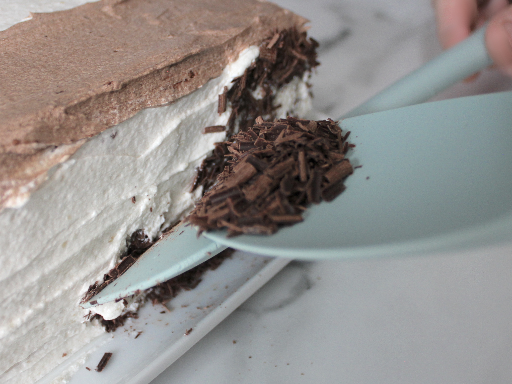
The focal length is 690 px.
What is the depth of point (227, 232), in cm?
22.3
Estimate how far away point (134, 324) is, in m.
0.267
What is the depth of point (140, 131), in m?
0.246
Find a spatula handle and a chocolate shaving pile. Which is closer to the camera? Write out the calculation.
Spatula handle: at (432, 76), depth ≈ 28.4 cm
Chocolate shaving pile: at (275, 176), depth ≈ 22.5 cm
Depths: 22.5 < 28.4
Closer: chocolate shaving pile
